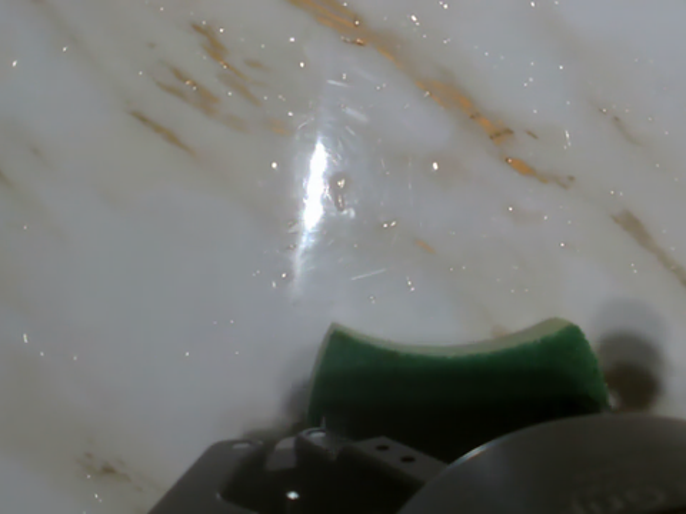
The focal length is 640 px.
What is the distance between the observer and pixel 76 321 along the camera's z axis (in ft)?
0.780

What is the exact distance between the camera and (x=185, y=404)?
0.237 meters

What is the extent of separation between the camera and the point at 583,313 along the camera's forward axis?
241 mm

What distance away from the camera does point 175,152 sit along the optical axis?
9.50 inches

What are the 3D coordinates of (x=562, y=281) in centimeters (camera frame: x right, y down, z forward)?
(8.2, 0.9, 24.2)

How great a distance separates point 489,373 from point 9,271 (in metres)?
0.174

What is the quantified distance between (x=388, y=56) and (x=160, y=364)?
0.143 metres

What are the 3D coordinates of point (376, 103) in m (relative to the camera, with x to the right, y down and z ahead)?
(0.013, -0.058, 0.244)

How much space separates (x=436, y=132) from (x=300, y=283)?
7.7 cm

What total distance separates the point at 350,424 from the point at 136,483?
89 millimetres

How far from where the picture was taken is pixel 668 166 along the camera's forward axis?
0.244m

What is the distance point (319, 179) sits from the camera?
24.2 cm

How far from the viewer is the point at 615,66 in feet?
0.807

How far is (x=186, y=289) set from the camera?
0.239 meters

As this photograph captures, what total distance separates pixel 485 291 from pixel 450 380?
51 mm

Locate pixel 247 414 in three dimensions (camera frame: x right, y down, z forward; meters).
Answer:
(-0.035, 0.058, 0.237)

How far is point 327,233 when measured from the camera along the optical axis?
241mm

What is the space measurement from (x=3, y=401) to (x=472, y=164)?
0.193m
